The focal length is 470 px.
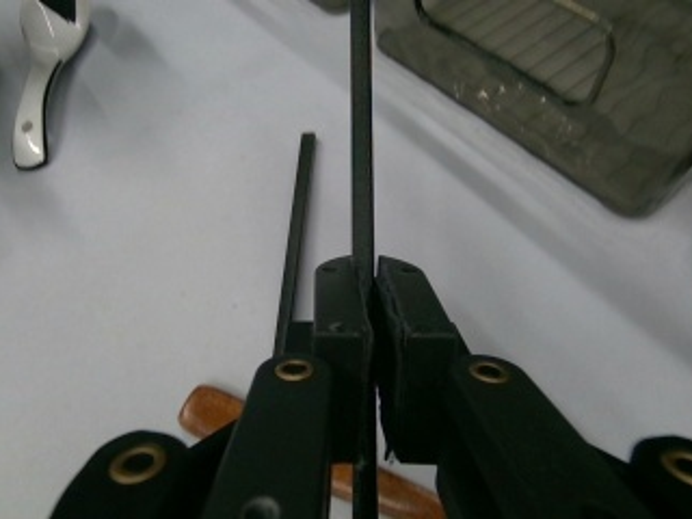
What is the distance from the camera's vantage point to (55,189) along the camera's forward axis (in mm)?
214

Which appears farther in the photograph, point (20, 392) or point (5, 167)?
point (5, 167)

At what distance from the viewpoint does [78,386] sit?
16.4cm

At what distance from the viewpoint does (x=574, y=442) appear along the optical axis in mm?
56

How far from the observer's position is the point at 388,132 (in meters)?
0.208

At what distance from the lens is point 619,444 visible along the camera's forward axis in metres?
0.139

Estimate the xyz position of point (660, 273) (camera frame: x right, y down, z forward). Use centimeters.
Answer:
(10.5, 0.5, 16.4)

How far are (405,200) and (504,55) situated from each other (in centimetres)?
6.3

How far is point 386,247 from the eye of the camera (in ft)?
0.590

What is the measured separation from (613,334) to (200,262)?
14.8 cm

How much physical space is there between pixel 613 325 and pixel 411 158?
0.317ft

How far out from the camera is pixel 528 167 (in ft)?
0.627

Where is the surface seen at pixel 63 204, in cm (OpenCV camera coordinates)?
(-13.1, -2.5, 20.9)

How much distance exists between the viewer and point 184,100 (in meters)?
0.235

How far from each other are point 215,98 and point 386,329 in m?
0.193

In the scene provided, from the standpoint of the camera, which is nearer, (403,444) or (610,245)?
(403,444)

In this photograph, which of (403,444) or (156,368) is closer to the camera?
(403,444)
